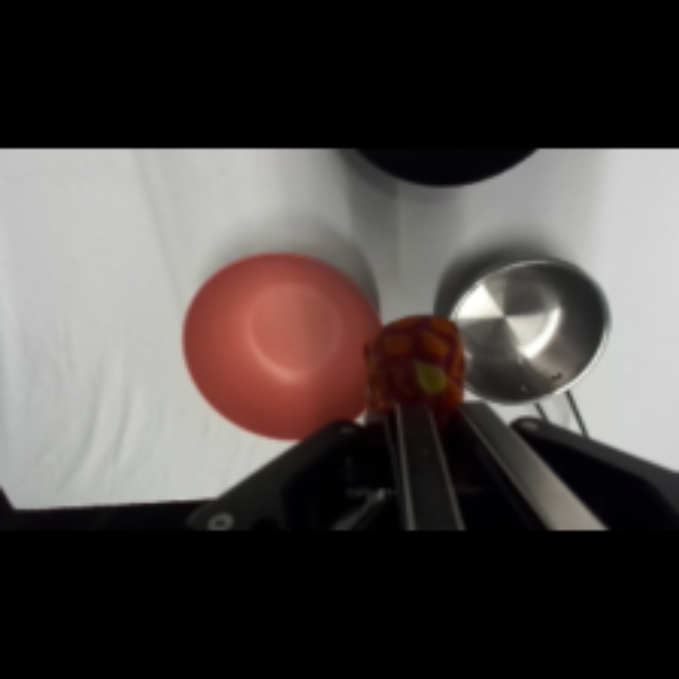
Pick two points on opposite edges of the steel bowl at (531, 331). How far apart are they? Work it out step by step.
True span ~ 12.4 cm
Edges: (520, 262), (548, 395)
Span in the image = sqrt((548 - 520)**2 + (395 - 262)**2) = 136 px
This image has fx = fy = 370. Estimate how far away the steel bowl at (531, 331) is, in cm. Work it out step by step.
Depth = focal length * true span / span in the image = 370 * 12.4 / 136 = 33.7 cm
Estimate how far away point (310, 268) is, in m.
0.309
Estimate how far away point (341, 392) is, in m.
0.361
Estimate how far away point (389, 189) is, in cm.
30.8
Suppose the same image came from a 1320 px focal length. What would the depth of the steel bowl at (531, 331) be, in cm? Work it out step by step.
Depth = focal length * true span / span in the image = 1320 * 12.4 / 136 = 120.4 cm
